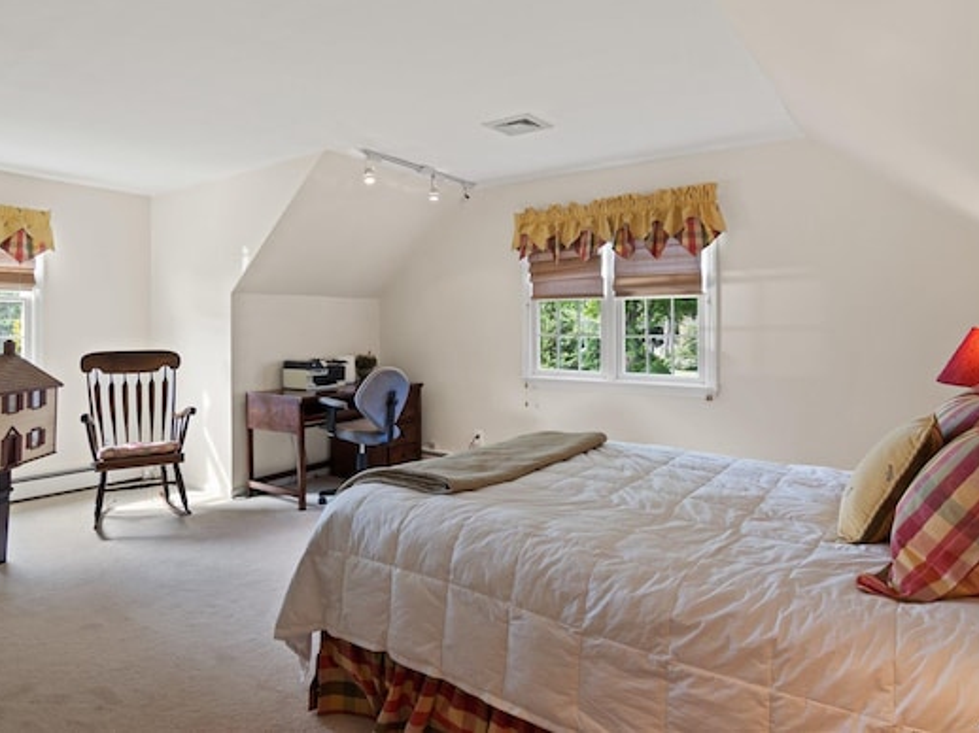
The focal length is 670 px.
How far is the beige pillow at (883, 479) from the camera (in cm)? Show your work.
Endpoints: (930, 413), (851, 544)
True size ≈ 38.1 cm
Size in pixels = √((930 − 851)² + (544 − 413)²) = 153 px
Depth = focal length × true size / size in pixels = 670 × 38.1 / 153 = 166.8 cm
